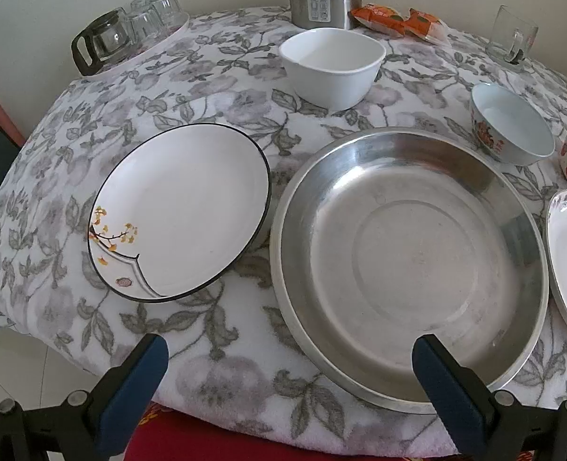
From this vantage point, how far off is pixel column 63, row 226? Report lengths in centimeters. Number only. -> 28.2
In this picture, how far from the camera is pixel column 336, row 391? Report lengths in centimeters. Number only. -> 18.1
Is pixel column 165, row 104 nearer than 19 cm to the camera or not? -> No
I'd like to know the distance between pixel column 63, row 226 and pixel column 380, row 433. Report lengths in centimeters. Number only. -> 39.3
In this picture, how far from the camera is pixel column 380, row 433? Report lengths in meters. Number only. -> 0.160
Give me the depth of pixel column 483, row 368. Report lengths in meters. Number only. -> 0.160
